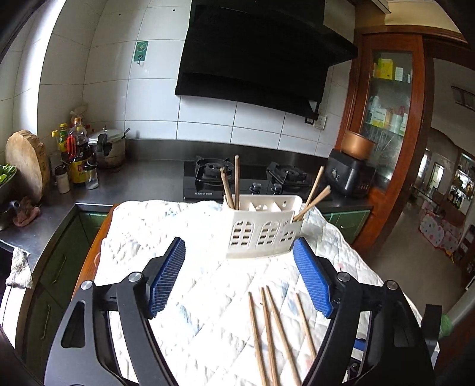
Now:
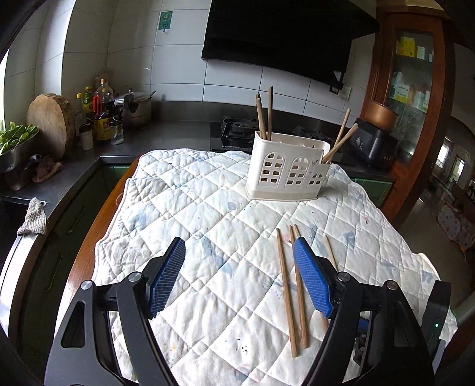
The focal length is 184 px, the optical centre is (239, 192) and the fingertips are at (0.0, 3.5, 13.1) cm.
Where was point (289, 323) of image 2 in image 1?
[261, 379]
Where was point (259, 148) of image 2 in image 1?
[228, 216]
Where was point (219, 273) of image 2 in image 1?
[195, 339]
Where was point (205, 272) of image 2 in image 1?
[183, 339]
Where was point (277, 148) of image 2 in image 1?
[245, 216]
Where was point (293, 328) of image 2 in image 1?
[265, 383]
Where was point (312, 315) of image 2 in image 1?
[282, 370]
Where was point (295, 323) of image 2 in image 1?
[267, 378]
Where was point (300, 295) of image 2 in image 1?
[271, 353]
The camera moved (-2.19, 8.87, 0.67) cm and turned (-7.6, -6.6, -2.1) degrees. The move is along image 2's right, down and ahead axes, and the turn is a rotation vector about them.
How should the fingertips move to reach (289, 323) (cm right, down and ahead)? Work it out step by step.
Same point in image 1: (261, 379)
Lens distortion: too large to triangulate
Estimated depth ~ 19.5 cm
Right of the camera ~ 6.7 cm
Down from the camera ~ 17.7 cm
From the fingertips = (right, down, depth) - fingertips = (6.7, 17.7, 19.5) - (0.0, 3.5, 13.1) = (6.7, 14.2, 6.4) cm
Between the fingers? no
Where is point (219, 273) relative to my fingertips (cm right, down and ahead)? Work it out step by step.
Same point in image 1: (195, 339)
Lens distortion: too large to triangulate
Estimated depth ~ 25.7 cm
Right of the camera ~ -3.1 cm
Down from the camera ~ 12.3 cm
From the fingertips = (right, down, depth) - fingertips = (-3.1, 12.3, 25.7) - (0.0, 3.5, 13.1) = (-3.1, 8.8, 12.6) cm
Between the fingers? no
